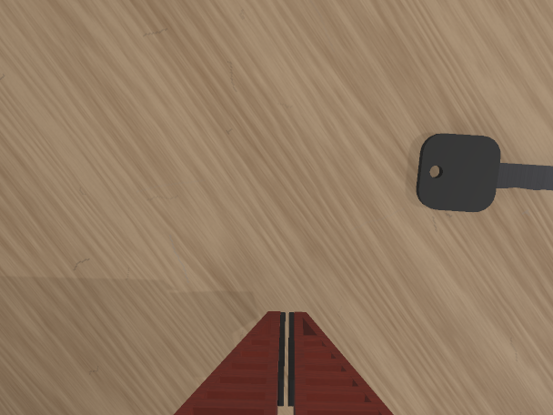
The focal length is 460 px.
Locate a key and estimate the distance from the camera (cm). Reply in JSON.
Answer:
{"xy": [477, 173], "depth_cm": 14.1}

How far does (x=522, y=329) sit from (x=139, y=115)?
0.475ft

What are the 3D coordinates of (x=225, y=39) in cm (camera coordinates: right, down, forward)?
(-1.6, -5.2, 14.2)

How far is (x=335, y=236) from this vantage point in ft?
0.493

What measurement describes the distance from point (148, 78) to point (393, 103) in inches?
3.04

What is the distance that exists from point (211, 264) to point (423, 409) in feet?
0.293

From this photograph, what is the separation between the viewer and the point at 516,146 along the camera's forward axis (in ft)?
0.470

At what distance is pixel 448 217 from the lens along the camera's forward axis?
147 millimetres

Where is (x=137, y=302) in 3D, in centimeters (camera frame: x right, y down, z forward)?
(-4.7, 3.2, 15.7)

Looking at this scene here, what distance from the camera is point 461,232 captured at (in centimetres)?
14.8

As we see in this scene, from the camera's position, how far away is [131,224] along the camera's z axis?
0.500ft

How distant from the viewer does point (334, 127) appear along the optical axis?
0.145 metres

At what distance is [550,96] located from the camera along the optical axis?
14.0 cm

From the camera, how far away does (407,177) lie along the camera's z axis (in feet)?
0.479

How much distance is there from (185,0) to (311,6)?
0.039 meters
